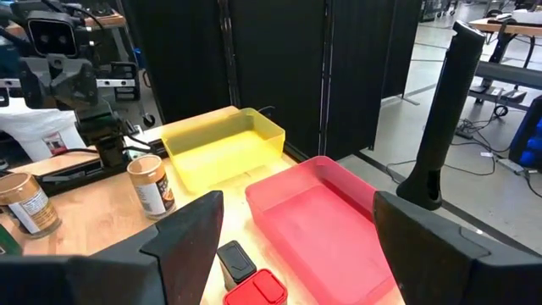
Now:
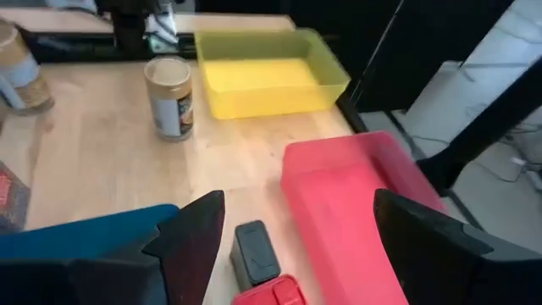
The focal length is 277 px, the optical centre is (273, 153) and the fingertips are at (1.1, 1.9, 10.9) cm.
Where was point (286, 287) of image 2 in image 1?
[263, 277]
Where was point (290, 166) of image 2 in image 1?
[253, 201]
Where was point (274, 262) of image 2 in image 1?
[250, 263]
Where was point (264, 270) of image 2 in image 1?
[243, 271]
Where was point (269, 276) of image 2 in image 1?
[248, 273]
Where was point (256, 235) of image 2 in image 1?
[232, 250]
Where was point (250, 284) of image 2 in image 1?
[234, 283]
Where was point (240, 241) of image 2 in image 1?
[221, 257]
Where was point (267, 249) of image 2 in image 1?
[243, 256]
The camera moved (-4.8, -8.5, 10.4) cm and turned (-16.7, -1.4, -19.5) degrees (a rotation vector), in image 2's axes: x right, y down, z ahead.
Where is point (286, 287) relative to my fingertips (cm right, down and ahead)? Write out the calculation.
In image 1: (263, 277)
Lens distortion: small
With the camera's turn undone = (263, 277) rotated by (16.7, 1.4, 19.5) degrees = (246, 182)
Parallax in y = 182 - 287 = -105 px
Pixels from centre = 182 - 153 = 29 px
Depth = (focal length * move down - pixels from centre * move ahead) / parallax = (277 * (-8.5) - 29 * 10.4) / (-105) = (-2354.5 - 301.6) / (-105) = -2656.1 / (-105) = 25.3 cm
Right of the camera ~ 1.3 cm
Down from the camera ~ 12.3 cm
From the fingertips = (right, down, depth) - fingertips = (1.3, 12.3, 25.3) - (1.1, 1.9, 10.9) = (0.2, 10.4, 14.4) cm
Between the fingers? no
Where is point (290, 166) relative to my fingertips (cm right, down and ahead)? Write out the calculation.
In image 1: (253, 201)
Lens distortion: small
With the camera's turn undone = (253, 201) rotated by (16.7, 1.4, 19.5) degrees = (259, 113)
Parallax in y = 113 - 166 = -53 px
Pixels from centre = 113 - 153 = -40 px
Depth = (focal length * move down - pixels from centre * move ahead) / parallax = (277 * (-8.5) - (-40) * 10.4) / (-53) = (-2354.5 - (-416)) / (-53) = -1938.5 / (-53) = 36.6 cm
Right of the camera = (x - centre x) * depth / focal length = (290 - 273) * 36.6 / 277 = 2.2 cm
Down from the camera = (y - centre y) * depth / focal length = (166 - 153) * 36.6 / 277 = 1.7 cm
From the fingertips = (right, down, depth) - fingertips = (2.2, 1.7, 36.6) - (1.1, 1.9, 10.9) = (1.1, -0.2, 25.7) cm
Between the fingers? no
